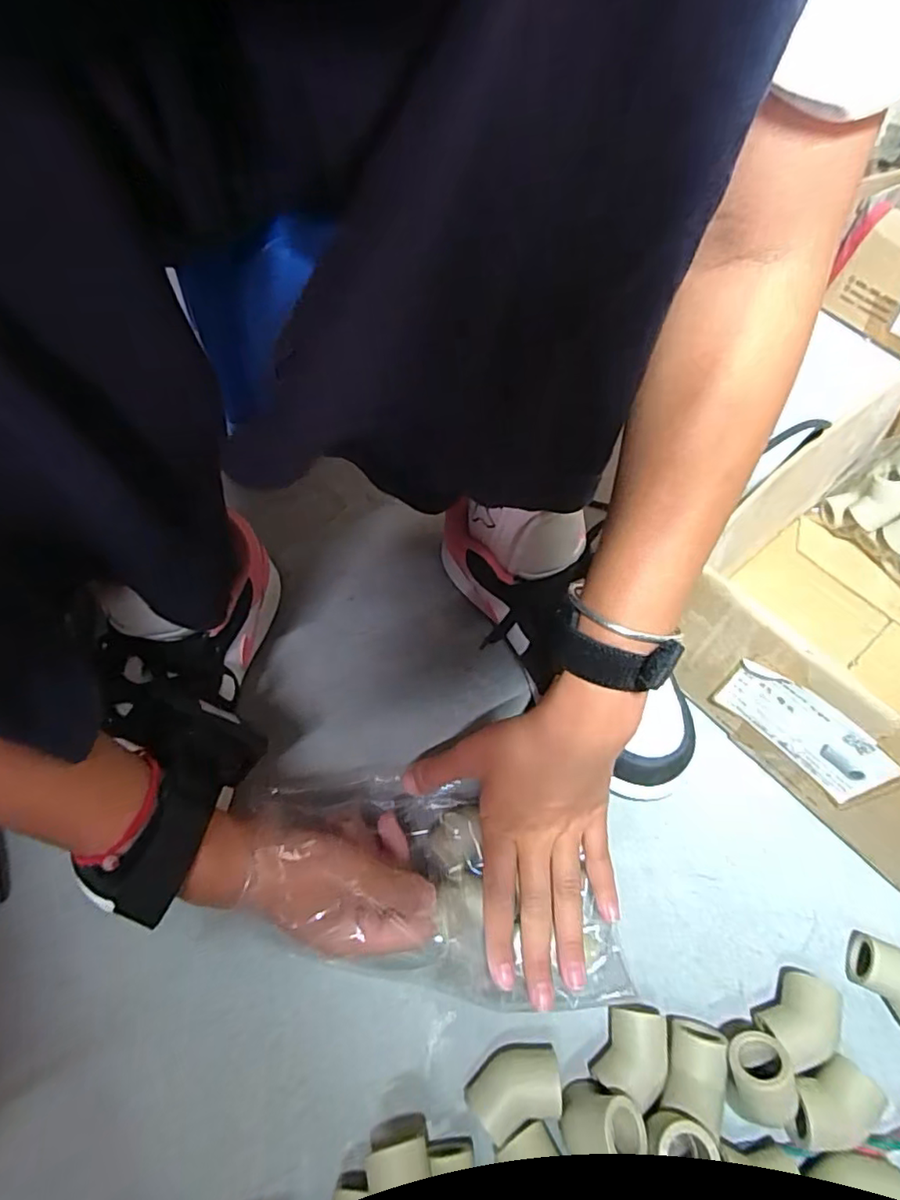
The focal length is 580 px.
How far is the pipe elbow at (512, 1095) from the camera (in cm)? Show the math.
Opposite edges: (503, 1046), (503, 1145)
Real span: about 5.0 cm
Span in the image = 1145 - 1046 = 99 px
Depth = focal length * real span / span in the image = 580 * 5.0 / 99 = 29.3 cm
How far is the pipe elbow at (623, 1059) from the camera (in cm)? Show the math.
Opposite edges: (641, 1006), (641, 1114)
Real span: about 5.7 cm
Span in the image = 1114 - 1006 = 108 px
Depth = focal length * real span / span in the image = 580 * 5.7 / 108 = 30.6 cm
